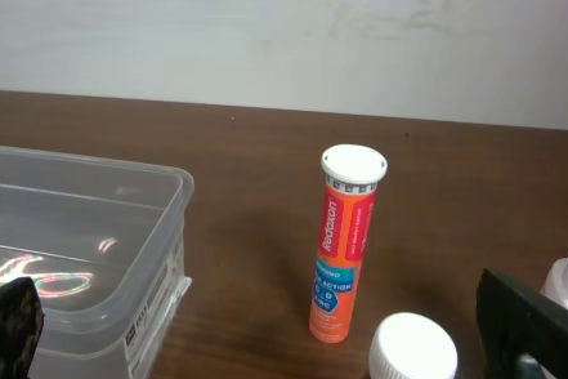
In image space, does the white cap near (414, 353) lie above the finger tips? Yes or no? No
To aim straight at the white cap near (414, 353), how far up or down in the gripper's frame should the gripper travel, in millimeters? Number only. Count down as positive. +58
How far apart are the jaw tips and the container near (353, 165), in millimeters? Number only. 140
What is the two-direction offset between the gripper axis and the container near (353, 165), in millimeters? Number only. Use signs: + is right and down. (+58, +29)
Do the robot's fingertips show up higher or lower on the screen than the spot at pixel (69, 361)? Higher
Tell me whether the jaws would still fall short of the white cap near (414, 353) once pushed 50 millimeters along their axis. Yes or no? No
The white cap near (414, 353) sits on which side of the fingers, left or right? right
